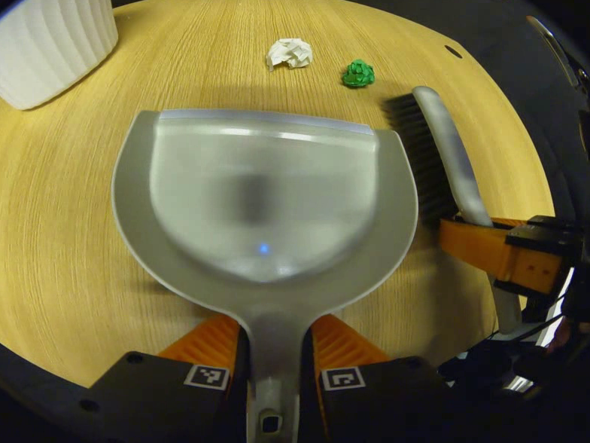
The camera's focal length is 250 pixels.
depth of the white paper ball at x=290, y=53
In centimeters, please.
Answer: The depth is 18.7 centimeters.
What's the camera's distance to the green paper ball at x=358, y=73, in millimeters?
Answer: Close to 204 millimeters.
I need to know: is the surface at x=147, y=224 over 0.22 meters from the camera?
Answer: no
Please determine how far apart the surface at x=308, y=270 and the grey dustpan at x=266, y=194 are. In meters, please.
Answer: Approximately 0.065 meters.
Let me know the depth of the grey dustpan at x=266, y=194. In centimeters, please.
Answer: Around 16.2 centimeters.
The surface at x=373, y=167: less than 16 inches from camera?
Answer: yes
